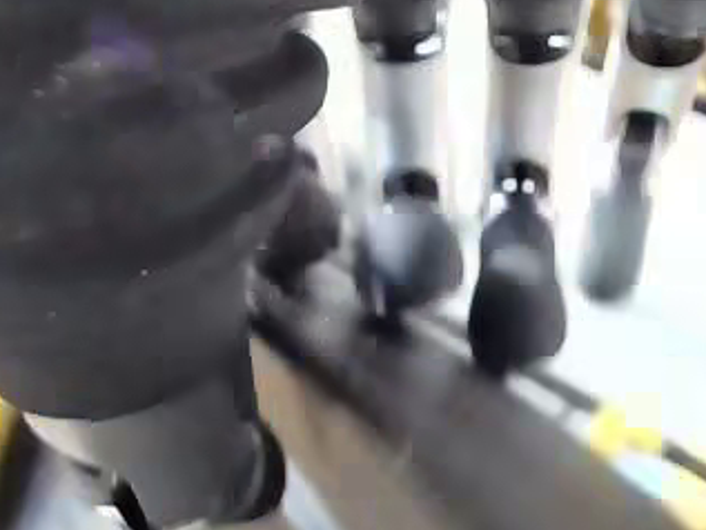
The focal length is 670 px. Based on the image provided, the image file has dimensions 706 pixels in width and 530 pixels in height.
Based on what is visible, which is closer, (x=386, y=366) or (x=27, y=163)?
(x=27, y=163)

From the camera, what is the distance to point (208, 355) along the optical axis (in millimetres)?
78

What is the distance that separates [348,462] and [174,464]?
0.042 meters

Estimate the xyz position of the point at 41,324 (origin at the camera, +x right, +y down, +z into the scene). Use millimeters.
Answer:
(-28, 5, 64)

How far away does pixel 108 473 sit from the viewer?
0.295ft

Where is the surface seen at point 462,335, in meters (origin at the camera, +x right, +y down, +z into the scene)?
(0.023, 0.015, 0.137)

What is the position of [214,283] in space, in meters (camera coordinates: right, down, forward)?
(-0.014, 0.002, 0.069)

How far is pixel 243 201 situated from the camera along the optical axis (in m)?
0.064

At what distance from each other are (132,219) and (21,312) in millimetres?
15

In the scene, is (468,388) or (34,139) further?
(468,388)

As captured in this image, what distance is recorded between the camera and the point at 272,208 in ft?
0.216

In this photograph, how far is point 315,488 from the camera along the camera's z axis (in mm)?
123

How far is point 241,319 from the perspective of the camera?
0.079 metres

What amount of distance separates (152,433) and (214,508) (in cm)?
2.4

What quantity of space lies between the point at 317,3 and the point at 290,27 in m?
0.014

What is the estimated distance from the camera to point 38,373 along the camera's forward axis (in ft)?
0.233

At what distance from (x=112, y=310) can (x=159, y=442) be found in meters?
0.026

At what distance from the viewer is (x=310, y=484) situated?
0.124 meters

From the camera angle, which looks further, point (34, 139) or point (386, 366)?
point (386, 366)

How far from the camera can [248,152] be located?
2.45 inches
